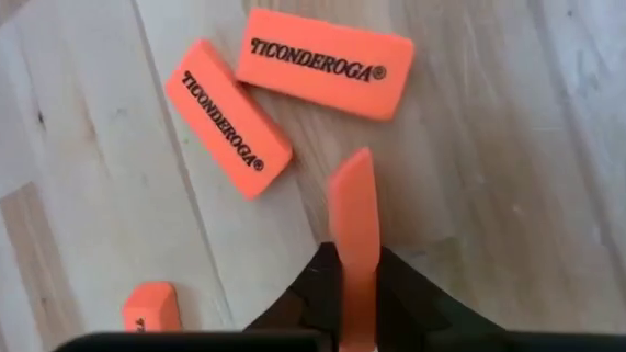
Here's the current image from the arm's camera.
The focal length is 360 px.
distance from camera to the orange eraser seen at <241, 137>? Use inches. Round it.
5 inches
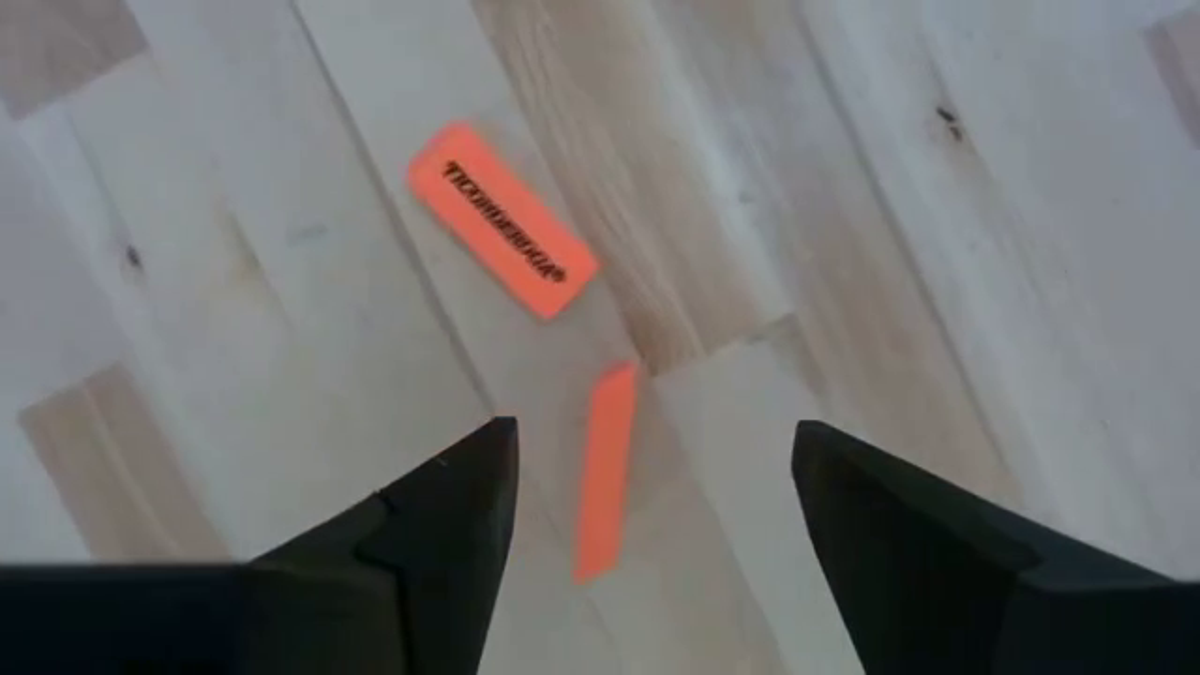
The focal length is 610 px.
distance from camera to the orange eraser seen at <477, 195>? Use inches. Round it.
6 inches
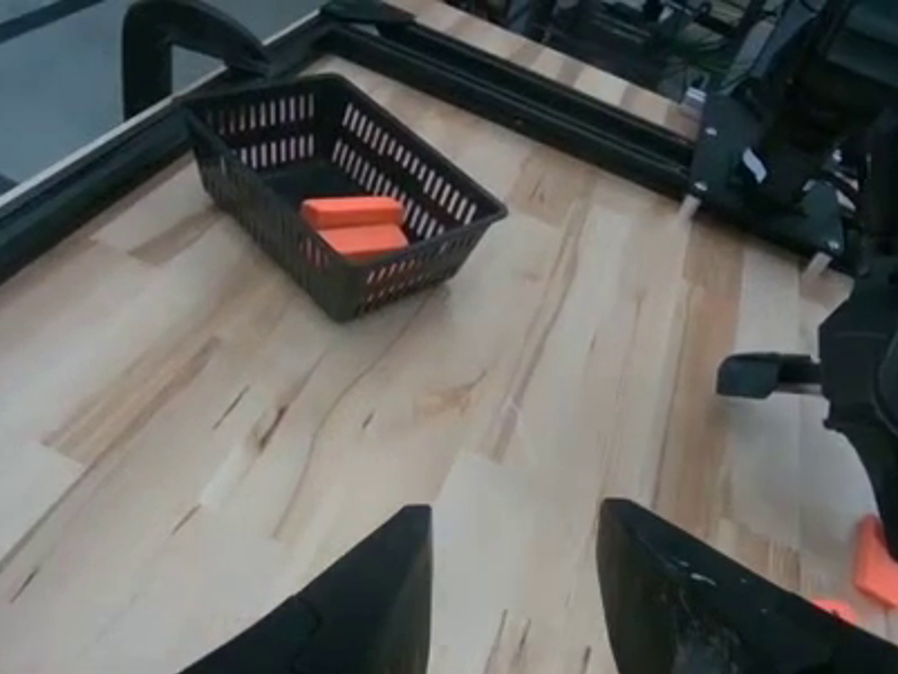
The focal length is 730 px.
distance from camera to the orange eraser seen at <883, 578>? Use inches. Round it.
14 inches
